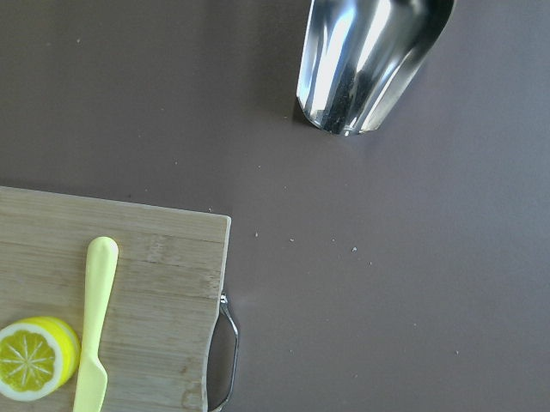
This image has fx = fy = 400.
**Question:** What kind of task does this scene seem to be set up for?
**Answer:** It seems to be set up for food preparation, such as cutting fruit.

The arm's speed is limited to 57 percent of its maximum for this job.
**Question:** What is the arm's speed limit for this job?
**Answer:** The arm's speed is limited to 57 percent of its maximum.

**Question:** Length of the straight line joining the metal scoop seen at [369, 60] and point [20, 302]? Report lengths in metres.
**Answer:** 0.326 m

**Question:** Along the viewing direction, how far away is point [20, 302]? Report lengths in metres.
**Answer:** 0.307 m

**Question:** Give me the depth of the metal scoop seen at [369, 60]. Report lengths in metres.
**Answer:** 0.299 m

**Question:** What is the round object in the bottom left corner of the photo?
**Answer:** It is a cut lemon, or a toy version of one, with its yellow segments showing.

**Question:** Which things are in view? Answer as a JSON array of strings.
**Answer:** ["wooden cutting board with metal handle", "cut lemon", "pale yellow knife", "shiny metal scoop", "dark tabletop"]

